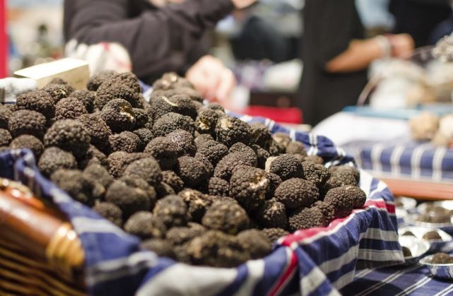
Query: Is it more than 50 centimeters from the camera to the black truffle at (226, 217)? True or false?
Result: True
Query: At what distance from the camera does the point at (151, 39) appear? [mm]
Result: Approx. 1281 millimeters
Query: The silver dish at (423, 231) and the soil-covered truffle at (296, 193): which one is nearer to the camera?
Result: The soil-covered truffle
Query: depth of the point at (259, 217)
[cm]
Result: Approx. 79.7 centimeters
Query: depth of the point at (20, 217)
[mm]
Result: Approx. 674 millimeters
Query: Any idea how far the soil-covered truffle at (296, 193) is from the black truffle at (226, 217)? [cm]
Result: Approx. 9.4 centimeters
